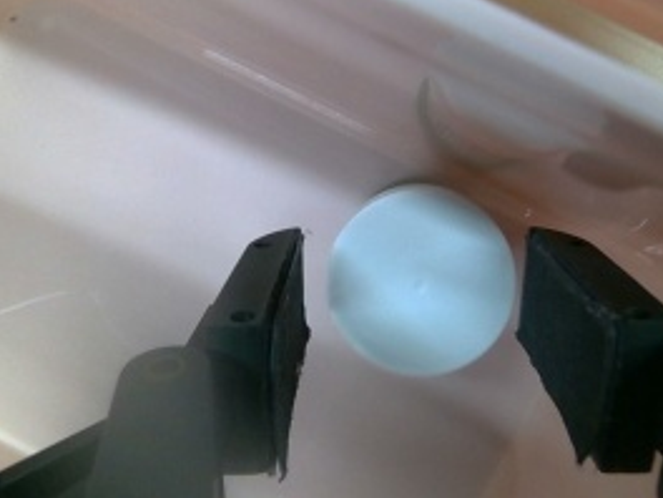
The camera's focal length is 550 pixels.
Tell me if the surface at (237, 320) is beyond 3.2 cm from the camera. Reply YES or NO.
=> YES.
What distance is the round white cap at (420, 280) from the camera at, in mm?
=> ~113 mm.
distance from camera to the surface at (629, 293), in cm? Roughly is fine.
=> ~7 cm.
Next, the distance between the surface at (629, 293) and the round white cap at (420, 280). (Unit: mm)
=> ~45 mm.
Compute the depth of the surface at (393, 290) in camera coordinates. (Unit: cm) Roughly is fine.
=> ~11 cm.
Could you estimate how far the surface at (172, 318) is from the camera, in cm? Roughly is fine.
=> ~18 cm.
